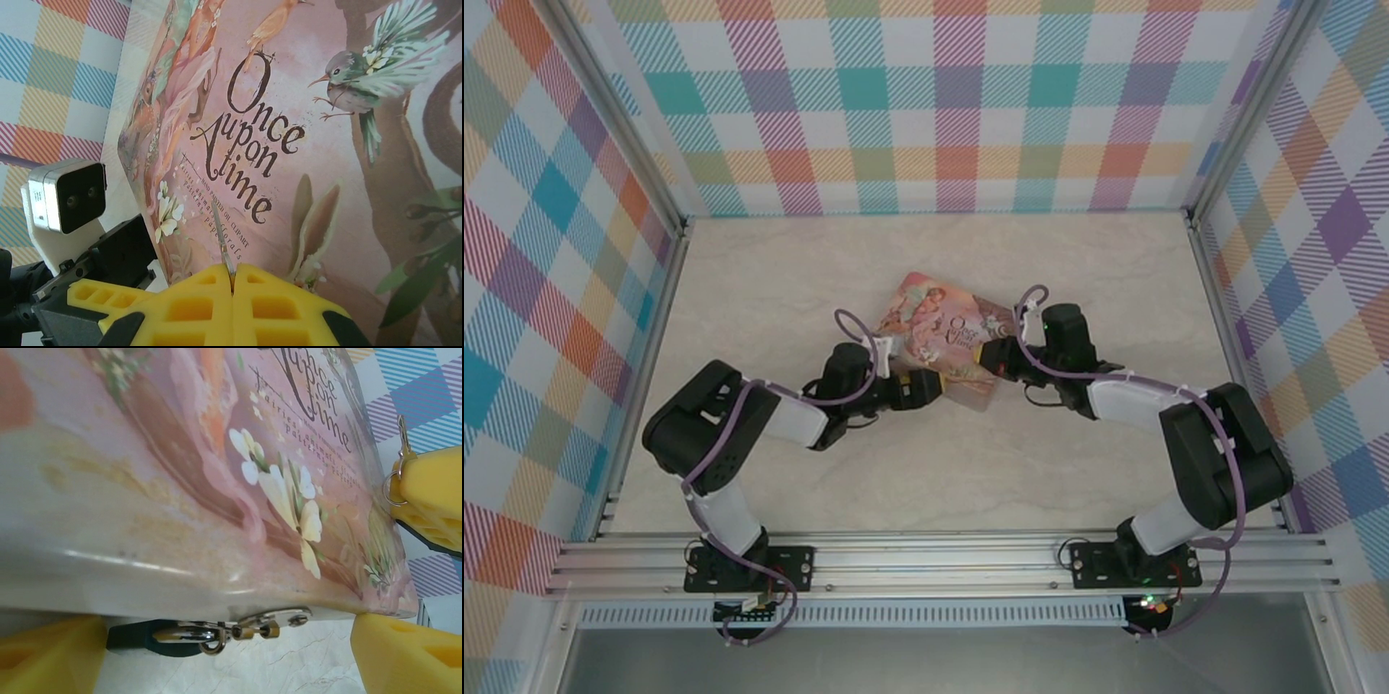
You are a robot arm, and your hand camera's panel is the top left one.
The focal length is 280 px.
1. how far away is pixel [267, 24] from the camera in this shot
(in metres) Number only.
0.121
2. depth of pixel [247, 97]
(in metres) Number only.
0.122
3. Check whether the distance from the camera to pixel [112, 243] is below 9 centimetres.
no
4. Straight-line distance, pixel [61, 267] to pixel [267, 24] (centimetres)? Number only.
19.5
